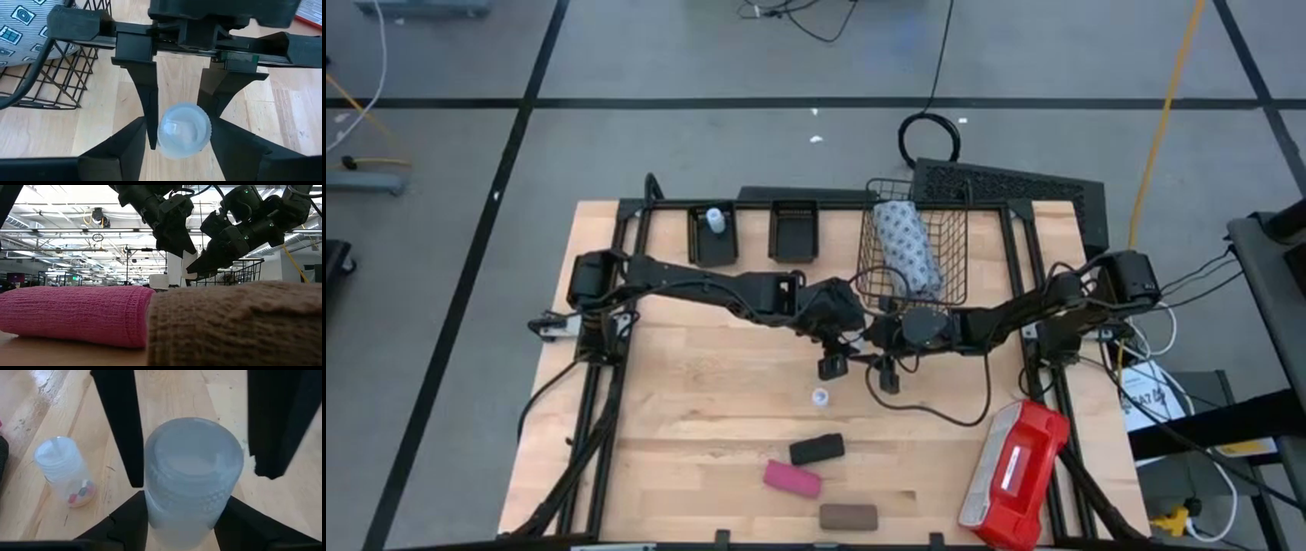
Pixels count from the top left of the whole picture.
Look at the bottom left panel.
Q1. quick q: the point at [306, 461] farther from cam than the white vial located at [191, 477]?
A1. yes

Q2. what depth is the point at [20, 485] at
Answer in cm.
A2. roughly 20.8 cm

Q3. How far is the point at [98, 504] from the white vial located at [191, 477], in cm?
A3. roughly 15.1 cm

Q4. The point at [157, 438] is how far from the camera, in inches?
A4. roughly 2.8 in

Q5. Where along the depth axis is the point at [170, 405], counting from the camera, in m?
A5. roughly 0.300 m

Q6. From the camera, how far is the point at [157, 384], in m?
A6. roughly 0.339 m

